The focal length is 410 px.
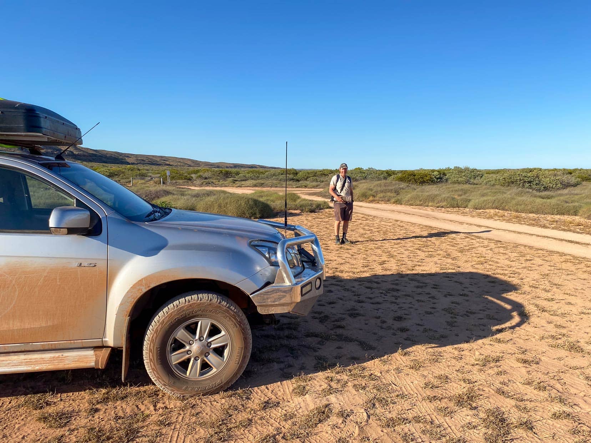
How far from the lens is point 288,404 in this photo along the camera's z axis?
122 inches

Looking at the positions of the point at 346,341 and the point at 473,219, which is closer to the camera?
the point at 346,341

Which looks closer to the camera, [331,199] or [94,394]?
[94,394]

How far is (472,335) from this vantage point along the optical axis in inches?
178

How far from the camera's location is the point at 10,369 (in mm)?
2809

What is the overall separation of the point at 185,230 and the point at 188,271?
340 millimetres

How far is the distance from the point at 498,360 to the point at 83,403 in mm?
3580

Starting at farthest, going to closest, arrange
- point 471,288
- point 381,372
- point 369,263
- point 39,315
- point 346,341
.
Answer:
1. point 369,263
2. point 471,288
3. point 346,341
4. point 381,372
5. point 39,315

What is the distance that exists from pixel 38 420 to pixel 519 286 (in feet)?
21.3

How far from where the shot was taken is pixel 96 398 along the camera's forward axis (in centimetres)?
313

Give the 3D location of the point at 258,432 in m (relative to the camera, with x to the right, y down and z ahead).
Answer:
(-0.25, 1.41, 2.76)

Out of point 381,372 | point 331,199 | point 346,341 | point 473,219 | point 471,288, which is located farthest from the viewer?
point 473,219

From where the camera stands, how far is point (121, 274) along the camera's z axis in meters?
2.90

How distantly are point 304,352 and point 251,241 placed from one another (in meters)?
1.42

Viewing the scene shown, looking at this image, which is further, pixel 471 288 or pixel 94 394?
pixel 471 288

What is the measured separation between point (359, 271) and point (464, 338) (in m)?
3.07

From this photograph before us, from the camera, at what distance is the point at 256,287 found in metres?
3.11

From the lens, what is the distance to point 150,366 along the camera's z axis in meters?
3.01

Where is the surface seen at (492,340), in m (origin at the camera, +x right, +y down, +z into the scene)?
(2.09, 1.26, 4.40)

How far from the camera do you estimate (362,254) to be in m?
8.96

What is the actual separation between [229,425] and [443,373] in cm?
190

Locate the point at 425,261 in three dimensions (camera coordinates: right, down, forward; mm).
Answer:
(2627, 811, 8367)

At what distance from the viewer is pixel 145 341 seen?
9.85 feet
